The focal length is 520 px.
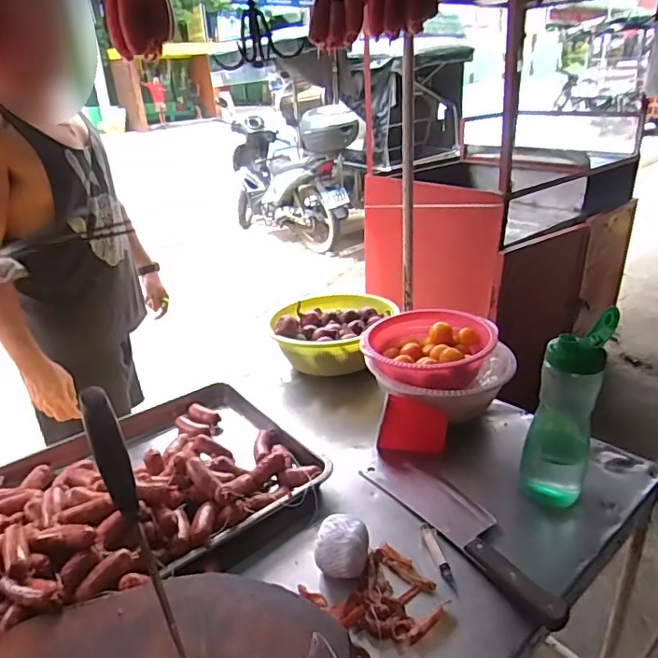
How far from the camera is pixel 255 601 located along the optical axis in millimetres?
551

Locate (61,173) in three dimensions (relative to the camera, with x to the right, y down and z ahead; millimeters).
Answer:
(-600, -348, 1176)

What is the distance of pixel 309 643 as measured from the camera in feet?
1.626

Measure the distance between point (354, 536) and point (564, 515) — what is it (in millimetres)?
330

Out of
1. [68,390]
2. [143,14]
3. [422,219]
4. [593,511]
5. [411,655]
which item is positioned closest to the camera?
[411,655]

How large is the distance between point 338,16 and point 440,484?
2.443 ft

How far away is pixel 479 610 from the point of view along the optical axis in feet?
2.027

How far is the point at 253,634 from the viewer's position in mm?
517

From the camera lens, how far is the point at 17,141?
1102 mm

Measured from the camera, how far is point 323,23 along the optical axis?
2.704 ft

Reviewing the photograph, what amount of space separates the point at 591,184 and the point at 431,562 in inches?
69.71

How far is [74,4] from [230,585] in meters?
1.242

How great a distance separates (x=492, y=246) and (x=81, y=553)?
1388 millimetres

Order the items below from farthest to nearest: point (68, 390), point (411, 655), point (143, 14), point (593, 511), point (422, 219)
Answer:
point (422, 219)
point (68, 390)
point (593, 511)
point (143, 14)
point (411, 655)

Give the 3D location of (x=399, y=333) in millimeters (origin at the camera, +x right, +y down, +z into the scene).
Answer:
(145, 10, 1064)

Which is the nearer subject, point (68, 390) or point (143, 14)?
point (143, 14)

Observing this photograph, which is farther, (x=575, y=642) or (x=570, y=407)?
(x=575, y=642)

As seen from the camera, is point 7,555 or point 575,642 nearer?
point 7,555

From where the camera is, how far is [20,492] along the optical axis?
0.794 metres

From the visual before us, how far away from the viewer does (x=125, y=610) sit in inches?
21.48

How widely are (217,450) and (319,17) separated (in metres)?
0.710

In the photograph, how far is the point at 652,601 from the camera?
4.563ft

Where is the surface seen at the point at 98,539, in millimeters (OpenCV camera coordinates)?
(-271, 248, 615)
